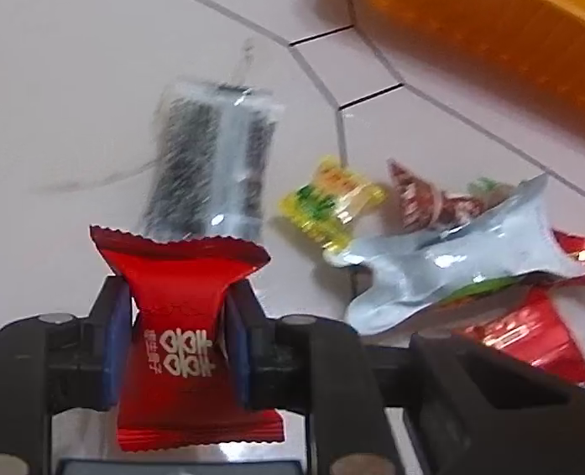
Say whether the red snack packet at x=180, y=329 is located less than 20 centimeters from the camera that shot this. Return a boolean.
True
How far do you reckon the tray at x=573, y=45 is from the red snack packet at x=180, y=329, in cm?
Estimated: 27.4 centimeters.
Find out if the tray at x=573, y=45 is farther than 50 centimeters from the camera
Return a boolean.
False
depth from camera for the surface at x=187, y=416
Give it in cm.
About 14.0 centimeters from the camera.
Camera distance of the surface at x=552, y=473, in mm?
Maybe 64 millimeters.
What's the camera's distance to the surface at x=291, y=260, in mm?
That's 255 millimeters.
